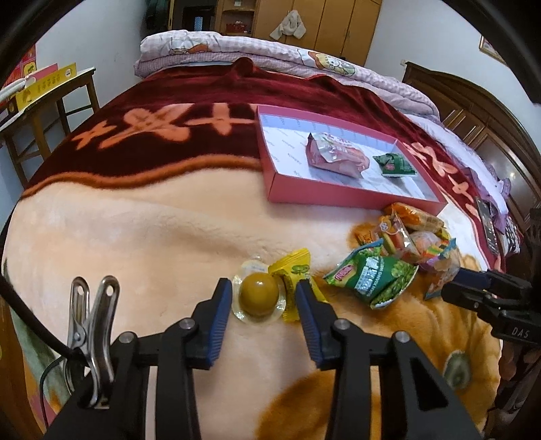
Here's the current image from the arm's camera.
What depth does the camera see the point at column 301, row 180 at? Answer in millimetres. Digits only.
168

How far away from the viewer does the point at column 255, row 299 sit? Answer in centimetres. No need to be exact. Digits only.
12

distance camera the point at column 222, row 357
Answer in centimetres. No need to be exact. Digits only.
11

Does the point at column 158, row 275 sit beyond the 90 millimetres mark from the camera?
yes

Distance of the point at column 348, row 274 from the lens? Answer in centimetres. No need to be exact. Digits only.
13

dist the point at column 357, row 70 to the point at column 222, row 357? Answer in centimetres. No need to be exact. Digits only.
130

